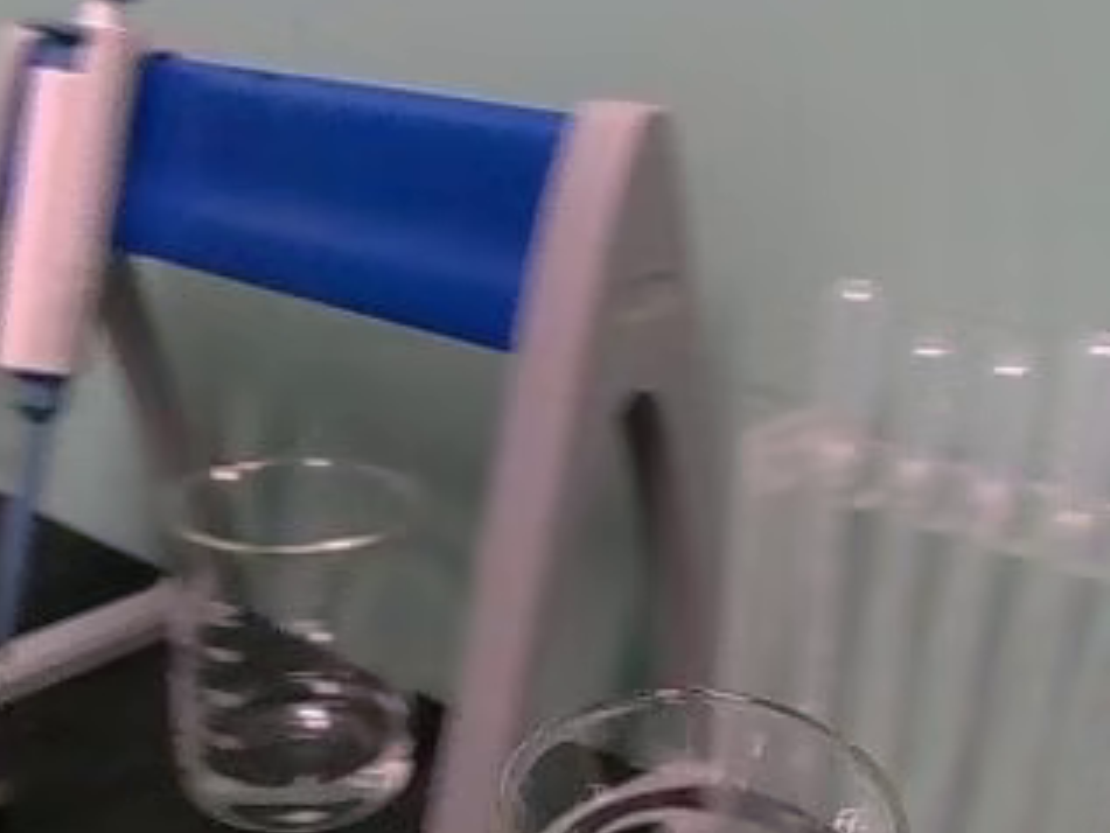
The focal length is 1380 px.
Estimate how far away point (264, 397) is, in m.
0.627
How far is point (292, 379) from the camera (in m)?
0.613
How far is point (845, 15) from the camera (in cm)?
41.4
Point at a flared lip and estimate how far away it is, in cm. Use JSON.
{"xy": [400, 491], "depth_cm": 51.9}
